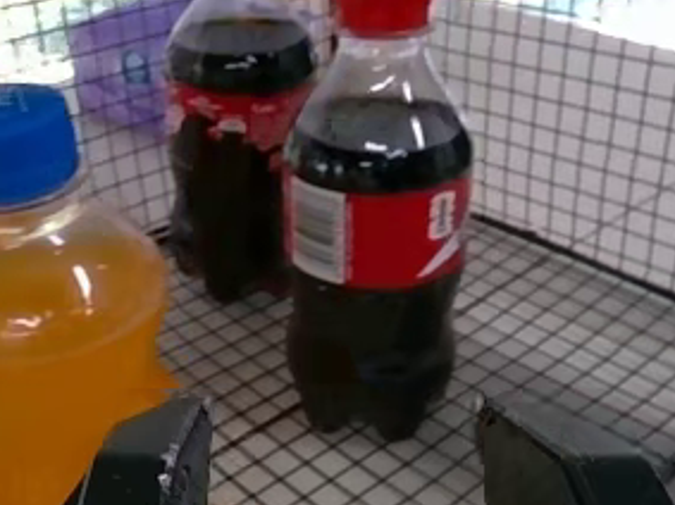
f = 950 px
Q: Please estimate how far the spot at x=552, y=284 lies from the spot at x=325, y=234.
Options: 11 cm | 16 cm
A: 16 cm
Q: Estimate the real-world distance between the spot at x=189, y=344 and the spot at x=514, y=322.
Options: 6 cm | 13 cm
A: 13 cm
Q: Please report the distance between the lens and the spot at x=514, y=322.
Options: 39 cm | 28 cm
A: 39 cm
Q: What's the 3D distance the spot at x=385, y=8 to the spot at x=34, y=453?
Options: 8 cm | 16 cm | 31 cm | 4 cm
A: 16 cm
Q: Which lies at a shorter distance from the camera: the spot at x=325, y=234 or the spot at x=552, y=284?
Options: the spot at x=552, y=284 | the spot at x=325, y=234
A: the spot at x=325, y=234
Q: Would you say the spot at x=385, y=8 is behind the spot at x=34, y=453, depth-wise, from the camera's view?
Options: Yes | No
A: Yes
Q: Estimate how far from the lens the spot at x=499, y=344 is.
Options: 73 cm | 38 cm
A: 38 cm
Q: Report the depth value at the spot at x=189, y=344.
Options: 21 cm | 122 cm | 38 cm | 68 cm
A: 38 cm
